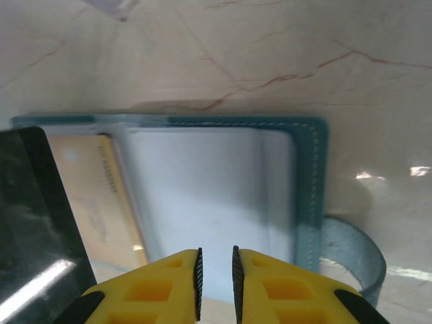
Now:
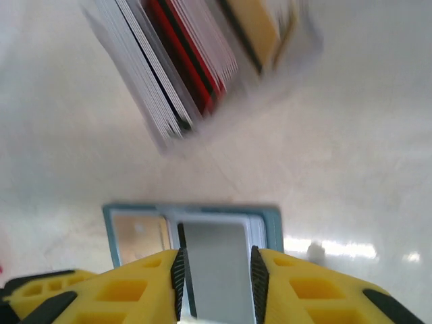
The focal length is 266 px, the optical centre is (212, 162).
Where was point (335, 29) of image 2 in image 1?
out of view
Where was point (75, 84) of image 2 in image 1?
out of view
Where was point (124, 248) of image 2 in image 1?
hidden
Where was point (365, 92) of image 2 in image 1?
out of view
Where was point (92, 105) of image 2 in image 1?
out of view
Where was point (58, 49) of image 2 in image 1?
out of view
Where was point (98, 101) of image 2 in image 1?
out of view
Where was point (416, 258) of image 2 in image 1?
out of view
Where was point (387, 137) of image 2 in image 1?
out of view
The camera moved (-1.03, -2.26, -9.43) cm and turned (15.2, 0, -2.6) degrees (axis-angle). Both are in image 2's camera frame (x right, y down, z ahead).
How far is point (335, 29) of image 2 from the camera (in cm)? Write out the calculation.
In image 1: out of view, so can't triangulate
Estimated depth ≈ 14.7 cm
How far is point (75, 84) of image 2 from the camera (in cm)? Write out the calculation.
In image 1: out of view, so can't triangulate
Estimated depth ≈ 23.1 cm
